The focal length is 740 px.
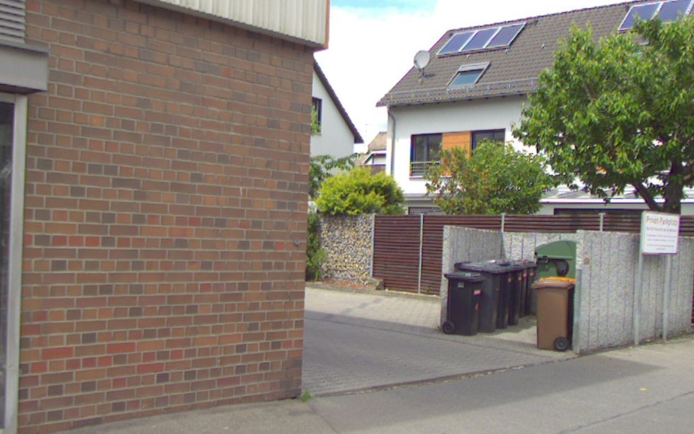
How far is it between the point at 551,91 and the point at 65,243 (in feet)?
44.3

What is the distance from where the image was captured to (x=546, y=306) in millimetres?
10501

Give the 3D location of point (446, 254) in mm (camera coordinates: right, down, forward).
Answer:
(1518, 577, 11901)

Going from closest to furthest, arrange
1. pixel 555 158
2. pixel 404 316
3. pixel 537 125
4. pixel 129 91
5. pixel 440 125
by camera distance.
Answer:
pixel 129 91
pixel 404 316
pixel 537 125
pixel 555 158
pixel 440 125

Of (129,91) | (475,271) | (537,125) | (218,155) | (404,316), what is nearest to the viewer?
(129,91)

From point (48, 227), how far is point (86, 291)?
53 cm

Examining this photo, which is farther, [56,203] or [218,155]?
[218,155]

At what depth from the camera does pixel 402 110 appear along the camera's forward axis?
3124 centimetres

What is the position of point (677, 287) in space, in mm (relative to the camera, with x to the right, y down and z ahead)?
(5212, 1109, 12630)

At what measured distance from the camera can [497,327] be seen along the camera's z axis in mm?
12004

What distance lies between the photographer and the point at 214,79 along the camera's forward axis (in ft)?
19.2

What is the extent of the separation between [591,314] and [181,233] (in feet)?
22.5

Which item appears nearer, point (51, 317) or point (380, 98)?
point (51, 317)

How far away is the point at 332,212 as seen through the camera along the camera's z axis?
20.1m

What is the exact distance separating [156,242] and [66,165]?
2.88ft

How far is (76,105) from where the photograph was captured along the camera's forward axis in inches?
197

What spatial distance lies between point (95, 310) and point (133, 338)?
382 mm

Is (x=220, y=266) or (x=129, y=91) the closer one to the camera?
(x=129, y=91)

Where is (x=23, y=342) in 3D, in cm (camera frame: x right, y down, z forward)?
(-215, 80, 472)

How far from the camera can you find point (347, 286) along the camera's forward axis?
744 inches

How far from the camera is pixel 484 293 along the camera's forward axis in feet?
39.1

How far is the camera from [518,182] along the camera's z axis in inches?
885

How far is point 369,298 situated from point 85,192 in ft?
38.8
